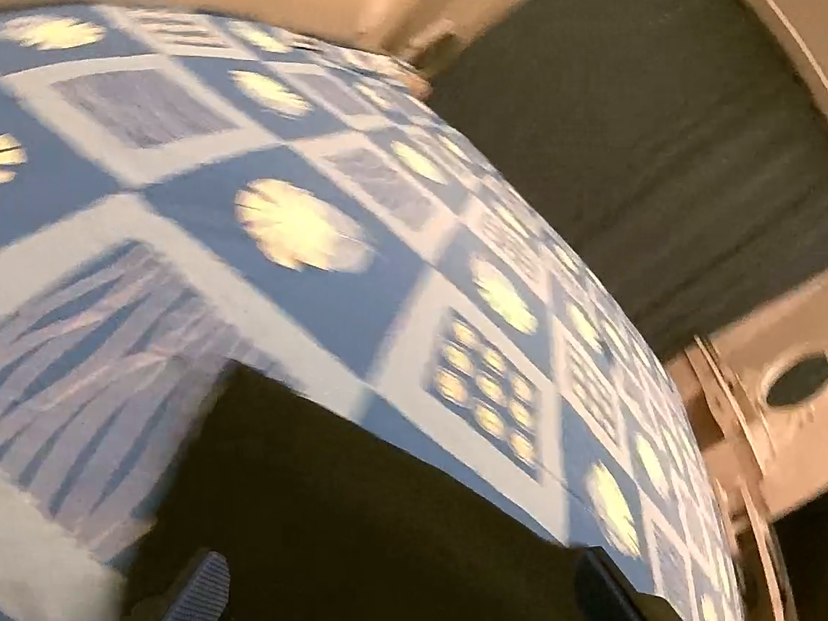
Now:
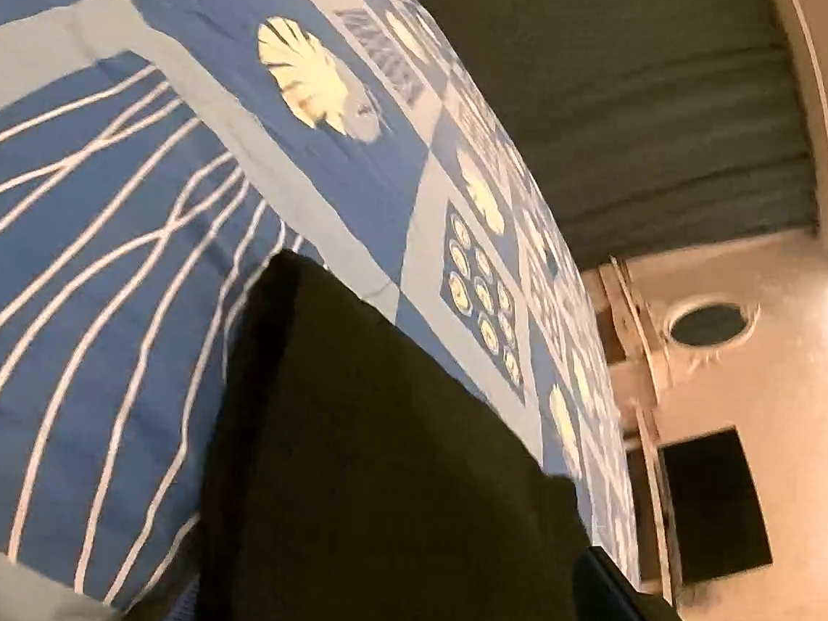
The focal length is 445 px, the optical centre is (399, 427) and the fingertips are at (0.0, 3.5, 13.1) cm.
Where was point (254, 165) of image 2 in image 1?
[232, 309]
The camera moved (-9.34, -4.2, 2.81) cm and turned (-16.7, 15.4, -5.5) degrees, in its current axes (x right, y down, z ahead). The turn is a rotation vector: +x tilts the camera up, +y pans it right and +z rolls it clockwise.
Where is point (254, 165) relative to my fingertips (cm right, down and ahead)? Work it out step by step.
In image 1: (232, 309)
Lens distortion: noticeable, but triangulation still works here
Without the rotation = (232, 309) rotated by (16.7, -15.4, 5.5) degrees = (58, 88)
Disparity in x = 58 - 254 = -196 px
Pixels from centre = 58 - 399 = -341 px
Depth = (focal length × move right - pixels from centre × move ahead) / disparity = (445 × (-9.34) - (-341) × 2.81) / (-196) = (-4156.3 - (-958.21)) / (-196) = -3198.09 / (-196) = 16.3 cm
Right of the camera ≈ -6.3 cm
Down from the camera ≈ -11.5 cm
From the fingertips = (right, down, depth) - fingertips = (-6.3, -11.5, 16.3) - (0.0, 3.5, 13.1) = (-6.3, -15.0, 3.2) cm
If I closed now, would that point be between the fingertips? no
